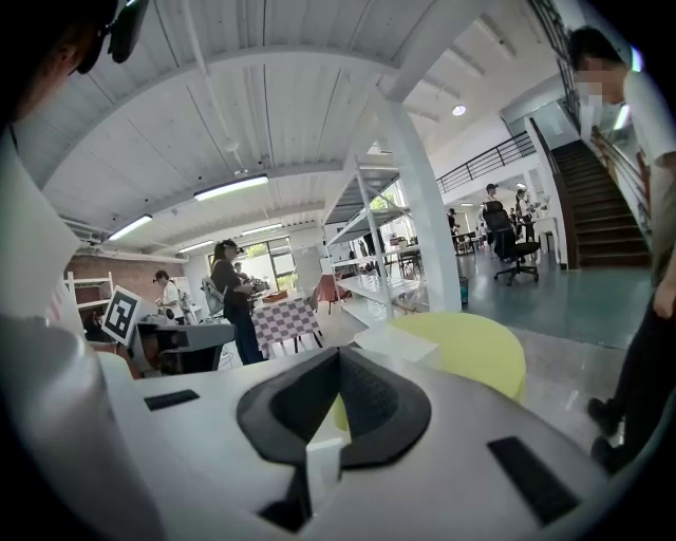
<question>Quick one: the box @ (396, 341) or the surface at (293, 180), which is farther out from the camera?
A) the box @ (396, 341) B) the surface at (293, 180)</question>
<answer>B) the surface at (293, 180)</answer>
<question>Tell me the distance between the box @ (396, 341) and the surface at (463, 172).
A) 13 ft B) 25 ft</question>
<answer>B) 25 ft</answer>
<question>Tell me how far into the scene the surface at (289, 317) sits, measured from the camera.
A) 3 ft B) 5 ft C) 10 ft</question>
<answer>B) 5 ft</answer>
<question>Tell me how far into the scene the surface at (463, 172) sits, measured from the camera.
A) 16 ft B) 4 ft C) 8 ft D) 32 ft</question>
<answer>A) 16 ft</answer>
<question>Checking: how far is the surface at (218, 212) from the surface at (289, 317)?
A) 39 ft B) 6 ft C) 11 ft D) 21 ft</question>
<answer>C) 11 ft</answer>
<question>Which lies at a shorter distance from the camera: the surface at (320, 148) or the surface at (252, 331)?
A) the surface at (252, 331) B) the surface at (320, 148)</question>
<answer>A) the surface at (252, 331)</answer>
